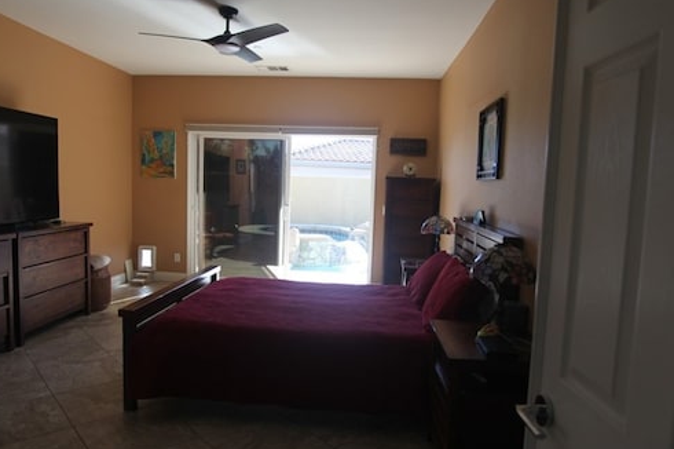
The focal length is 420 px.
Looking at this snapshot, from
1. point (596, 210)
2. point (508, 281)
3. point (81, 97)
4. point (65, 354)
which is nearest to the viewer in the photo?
point (596, 210)

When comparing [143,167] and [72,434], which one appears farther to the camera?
[143,167]

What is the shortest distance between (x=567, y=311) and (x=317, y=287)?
8.32ft

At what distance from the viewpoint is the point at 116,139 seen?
5.17m

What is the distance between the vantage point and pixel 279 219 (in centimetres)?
553

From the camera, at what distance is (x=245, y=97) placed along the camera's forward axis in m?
5.33

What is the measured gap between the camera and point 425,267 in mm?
3206

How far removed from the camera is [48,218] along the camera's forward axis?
3.72 meters

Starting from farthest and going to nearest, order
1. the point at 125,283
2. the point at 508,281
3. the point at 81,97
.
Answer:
the point at 125,283
the point at 81,97
the point at 508,281

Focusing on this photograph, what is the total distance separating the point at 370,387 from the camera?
2.24 m

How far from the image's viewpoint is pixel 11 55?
365 cm

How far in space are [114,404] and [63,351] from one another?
1074mm

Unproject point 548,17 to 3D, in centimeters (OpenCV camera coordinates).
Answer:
(101, -99, 205)

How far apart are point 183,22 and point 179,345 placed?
273cm

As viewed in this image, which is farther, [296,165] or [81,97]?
[296,165]

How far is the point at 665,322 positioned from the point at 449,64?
431 centimetres

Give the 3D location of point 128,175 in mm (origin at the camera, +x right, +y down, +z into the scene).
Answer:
(-2697, -629, 5450)

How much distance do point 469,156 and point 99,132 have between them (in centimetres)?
408

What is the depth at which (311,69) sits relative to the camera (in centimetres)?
491

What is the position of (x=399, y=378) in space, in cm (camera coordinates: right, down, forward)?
(33, 81, 223)

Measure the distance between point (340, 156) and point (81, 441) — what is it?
169 inches

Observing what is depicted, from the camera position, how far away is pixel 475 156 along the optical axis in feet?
11.1

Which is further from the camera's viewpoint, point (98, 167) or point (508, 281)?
point (98, 167)
